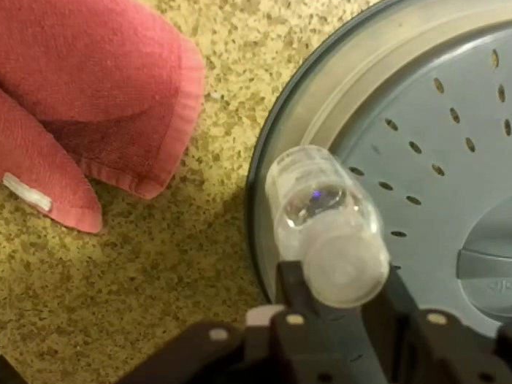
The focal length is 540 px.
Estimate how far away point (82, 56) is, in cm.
26.8
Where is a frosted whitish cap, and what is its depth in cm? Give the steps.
Pixel: (348, 270)
Edges: (304, 273), (388, 259)
Size in the image = sqrt((388 - 304)^2 + (273 - 259)^2) = 85 px
Real size ≈ 2.4 cm
Depth = focal length * real size / size in the image = 540 * 2.4 / 85 = 15.2 cm
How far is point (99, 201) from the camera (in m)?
0.325
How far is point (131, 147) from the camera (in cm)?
31.0
